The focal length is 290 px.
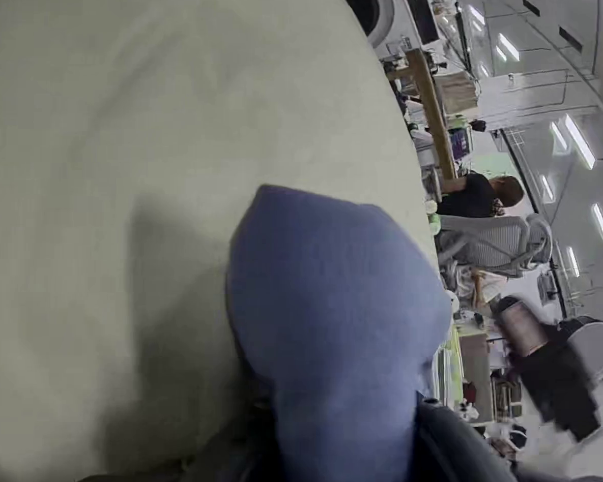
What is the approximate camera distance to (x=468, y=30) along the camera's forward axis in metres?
5.476

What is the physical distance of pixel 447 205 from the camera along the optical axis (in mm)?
1468

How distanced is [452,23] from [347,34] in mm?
8289

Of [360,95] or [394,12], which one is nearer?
[360,95]

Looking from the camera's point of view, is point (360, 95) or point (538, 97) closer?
point (360, 95)

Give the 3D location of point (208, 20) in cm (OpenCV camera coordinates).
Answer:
(-5.2, -11.3, 11.8)

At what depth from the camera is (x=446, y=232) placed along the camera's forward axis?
4.366ft

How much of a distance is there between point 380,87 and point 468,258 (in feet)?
3.519

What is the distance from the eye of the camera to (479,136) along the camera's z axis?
18.604ft

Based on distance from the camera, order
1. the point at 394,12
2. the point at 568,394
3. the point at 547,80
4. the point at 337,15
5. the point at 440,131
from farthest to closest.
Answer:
the point at 547,80
the point at 440,131
the point at 394,12
the point at 337,15
the point at 568,394

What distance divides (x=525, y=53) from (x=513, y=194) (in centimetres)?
691.1

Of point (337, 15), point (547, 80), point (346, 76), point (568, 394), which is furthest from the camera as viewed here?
point (547, 80)

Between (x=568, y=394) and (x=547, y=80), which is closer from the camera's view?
(x=568, y=394)

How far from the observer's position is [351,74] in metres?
0.355

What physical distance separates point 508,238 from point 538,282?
21.006ft

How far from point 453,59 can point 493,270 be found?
784.1 centimetres

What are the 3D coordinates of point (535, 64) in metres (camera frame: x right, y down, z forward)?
(5.301, -4.400, 4.498)

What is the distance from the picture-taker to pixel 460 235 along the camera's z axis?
128.2 cm

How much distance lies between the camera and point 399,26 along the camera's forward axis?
96.4 centimetres

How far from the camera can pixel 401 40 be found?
1025 mm

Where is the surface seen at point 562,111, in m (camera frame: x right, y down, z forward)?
(6.027, -3.318, 4.527)

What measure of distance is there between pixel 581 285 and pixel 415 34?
6794mm

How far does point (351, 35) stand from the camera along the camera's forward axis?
48.6cm
